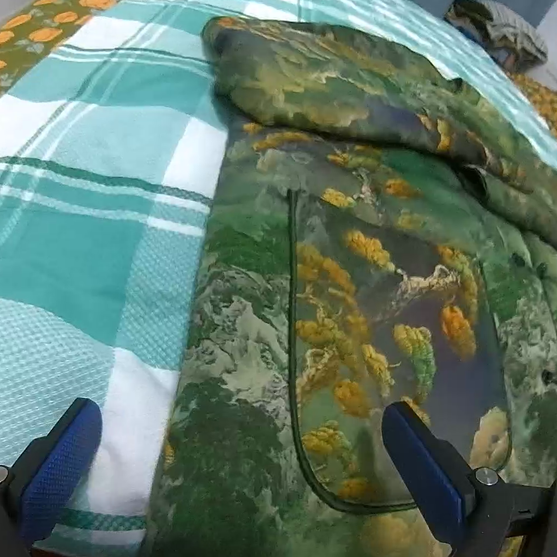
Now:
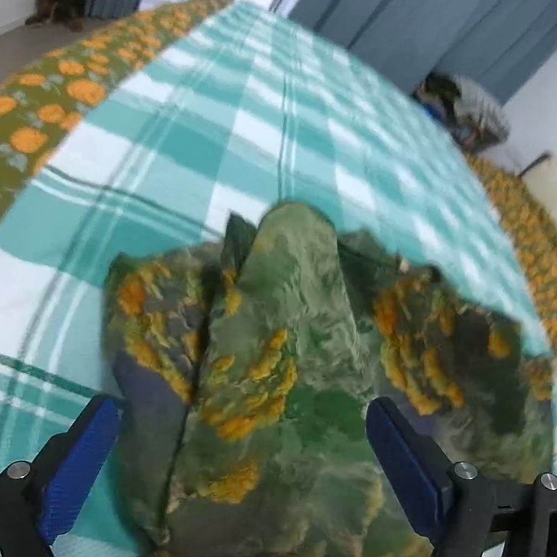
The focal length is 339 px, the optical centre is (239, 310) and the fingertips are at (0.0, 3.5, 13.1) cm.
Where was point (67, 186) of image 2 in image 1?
[81, 54]
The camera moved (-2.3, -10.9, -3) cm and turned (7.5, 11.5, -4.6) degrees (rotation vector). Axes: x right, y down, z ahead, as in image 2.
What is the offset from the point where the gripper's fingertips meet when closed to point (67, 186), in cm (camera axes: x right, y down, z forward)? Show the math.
Match in image 1: (81, 54)
Lens distortion: too large to triangulate
Estimated depth ≈ 23.1 cm
Right of the camera ≈ -13.7 cm
Down from the camera ≈ -9.8 cm
Offset = (right, down, depth) - fingertips = (-13.7, -9.8, 23.1) - (0.0, 3.5, 13.1) = (-13.7, -13.3, 10.0) cm
Between the fingers? no
